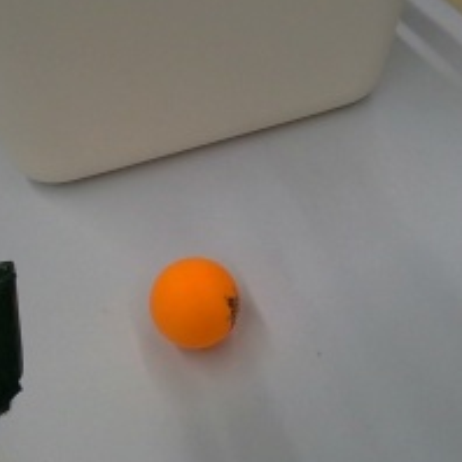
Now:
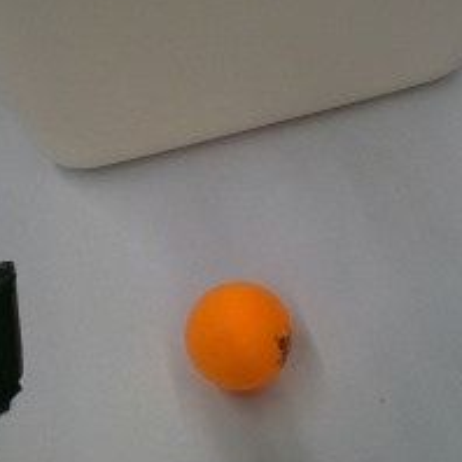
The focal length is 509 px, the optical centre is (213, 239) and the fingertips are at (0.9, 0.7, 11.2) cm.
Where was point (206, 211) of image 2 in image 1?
[164, 213]
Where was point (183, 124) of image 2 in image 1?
[141, 140]
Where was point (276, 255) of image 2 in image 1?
[225, 245]
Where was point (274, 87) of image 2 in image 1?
[216, 107]
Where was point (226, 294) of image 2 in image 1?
[183, 266]
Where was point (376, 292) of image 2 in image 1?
[311, 268]
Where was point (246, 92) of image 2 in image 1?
[193, 111]
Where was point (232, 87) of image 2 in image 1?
[181, 106]
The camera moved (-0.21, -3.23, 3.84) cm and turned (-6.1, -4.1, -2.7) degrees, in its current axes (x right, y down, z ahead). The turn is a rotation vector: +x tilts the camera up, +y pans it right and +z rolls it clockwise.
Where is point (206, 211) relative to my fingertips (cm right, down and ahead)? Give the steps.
In image 1: (164, 213)
Lens distortion: small
Corrected for the turn = (164, 213) rotated by (6.1, 4.1, 2.7) degrees = (203, 157)
Shift in y = 157 - 211 = -54 px
Pixels from centre = 157 - 239 = -82 px
Depth = (focal length * move down - pixels from centre * move ahead) / shift = (509 * (-3.23) - (-82) * 3.84) / (-54) = (-1644.07 - (-314.88)) / (-54) = -1329.19 / (-54) = 24.6 cm
Right of the camera = (x - centre x) * depth / focal length = (206 - 213) * 24.6 / 509 = -0.3 cm
Down from the camera = (y - centre y) * depth / focal length = (211 - 239) * 24.6 / 509 = -1.4 cm
From the fingertips = (right, down, depth) - fingertips = (-0.3, -1.4, 24.6) - (0.9, 0.7, 11.2) = (-1.2, -2.1, 13.4) cm
Between the fingers? no
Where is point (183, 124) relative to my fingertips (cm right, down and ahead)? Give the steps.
In image 1: (141, 140)
Lens distortion: small
Corrected for the turn = (141, 140) rotated by (6.1, 4.1, 2.7) degrees = (183, 81)
Shift in y = 81 - 124 = -43 px
Pixels from centre = 81 - 239 = -158 px
Depth = (focal length * move down - pixels from centre * move ahead) / shift = (509 * (-3.23) - (-158) * 3.84) / (-43) = (-1644.07 - (-606.72)) / (-43) = -1037.35 / (-43) = 24.1 cm
Right of the camera = (x - centre x) * depth / focal length = (183 - 213) * 24.1 / 509 = -1.4 cm
Down from the camera = (y - centre y) * depth / focal length = (124 - 239) * 24.1 / 509 = -5.4 cm
From the fingertips = (right, down, depth) - fingertips = (-1.4, -5.4, 24.1) - (0.9, 0.7, 11.2) = (-2.3, -6.1, 12.9) cm
Between the fingers? no
